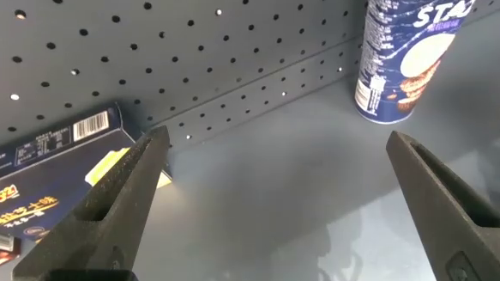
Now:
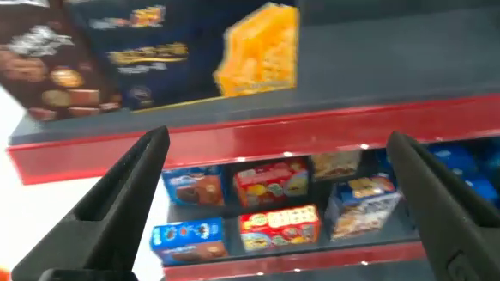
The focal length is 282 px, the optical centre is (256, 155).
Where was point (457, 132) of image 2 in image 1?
out of view
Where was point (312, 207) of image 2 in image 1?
out of view
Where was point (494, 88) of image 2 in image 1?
out of view
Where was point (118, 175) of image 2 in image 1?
on the gripper
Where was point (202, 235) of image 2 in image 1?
out of view
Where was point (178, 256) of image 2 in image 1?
out of view
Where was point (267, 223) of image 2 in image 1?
out of view
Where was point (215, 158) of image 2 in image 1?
out of view
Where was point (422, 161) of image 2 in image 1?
on the gripper
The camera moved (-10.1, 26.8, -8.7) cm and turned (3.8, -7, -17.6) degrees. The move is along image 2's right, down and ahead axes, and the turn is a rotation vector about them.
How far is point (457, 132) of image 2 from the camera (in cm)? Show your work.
Same point in image 1: out of view, so can't triangulate
Estimated depth ≈ 26.4 cm
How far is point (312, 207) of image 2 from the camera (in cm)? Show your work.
Same point in image 1: out of view, so can't triangulate
Estimated depth ≈ 54.3 cm
